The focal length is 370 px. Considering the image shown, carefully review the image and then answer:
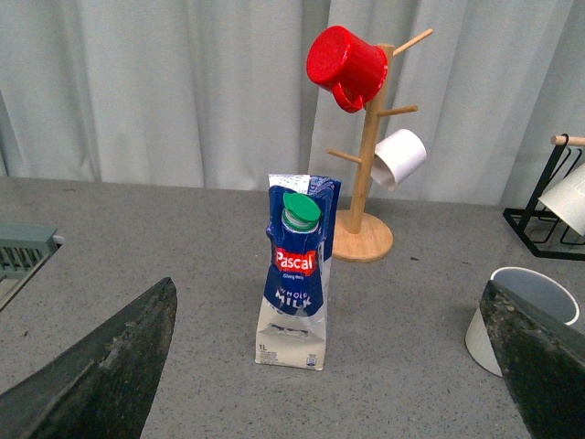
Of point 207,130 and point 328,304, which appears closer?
point 328,304

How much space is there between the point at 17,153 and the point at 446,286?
2.622 feet

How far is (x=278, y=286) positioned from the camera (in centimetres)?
31.0

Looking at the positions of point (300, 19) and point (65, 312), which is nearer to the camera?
point (65, 312)

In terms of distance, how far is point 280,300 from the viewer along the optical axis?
12.42 inches

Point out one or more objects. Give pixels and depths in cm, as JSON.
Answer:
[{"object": "milk", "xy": [297, 259], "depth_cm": 29.8}, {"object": "red mug", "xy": [345, 64], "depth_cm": 38.5}]

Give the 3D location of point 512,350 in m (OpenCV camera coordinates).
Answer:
(0.053, 0.030, 0.086)

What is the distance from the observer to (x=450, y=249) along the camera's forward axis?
1.947 feet

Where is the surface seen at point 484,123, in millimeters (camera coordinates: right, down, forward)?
(334, -178, 629)

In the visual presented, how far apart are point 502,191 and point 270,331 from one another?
1.908 ft

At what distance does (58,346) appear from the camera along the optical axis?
1.328 feet

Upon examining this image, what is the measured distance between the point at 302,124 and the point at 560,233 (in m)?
0.496

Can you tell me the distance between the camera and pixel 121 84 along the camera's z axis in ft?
2.017

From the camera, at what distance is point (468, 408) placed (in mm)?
369

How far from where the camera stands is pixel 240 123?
65.0cm

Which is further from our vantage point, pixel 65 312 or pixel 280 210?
pixel 65 312

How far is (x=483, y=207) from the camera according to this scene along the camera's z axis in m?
0.714

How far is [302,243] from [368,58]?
0.239m
